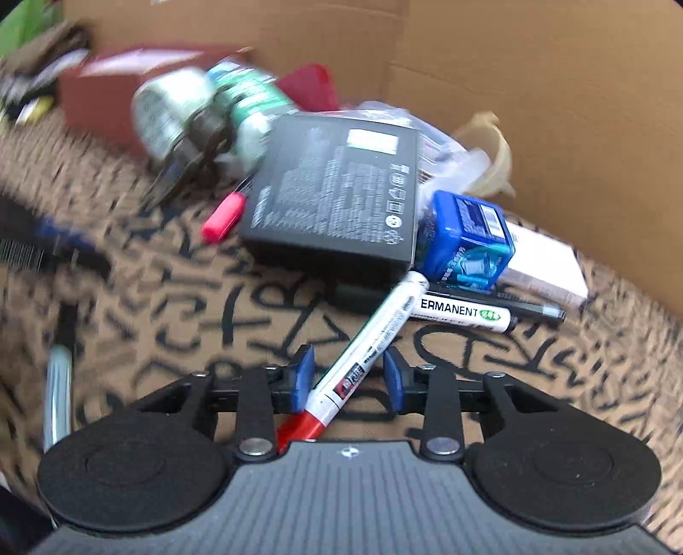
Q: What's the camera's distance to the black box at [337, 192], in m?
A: 0.181 m.
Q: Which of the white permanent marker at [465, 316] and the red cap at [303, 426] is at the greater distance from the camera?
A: The white permanent marker.
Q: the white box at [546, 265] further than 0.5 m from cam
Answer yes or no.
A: No.
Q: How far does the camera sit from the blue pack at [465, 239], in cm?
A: 18.9 cm.
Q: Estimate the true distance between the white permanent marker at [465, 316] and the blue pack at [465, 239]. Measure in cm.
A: 4.9 cm.
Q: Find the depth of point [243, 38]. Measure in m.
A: 0.341 m.
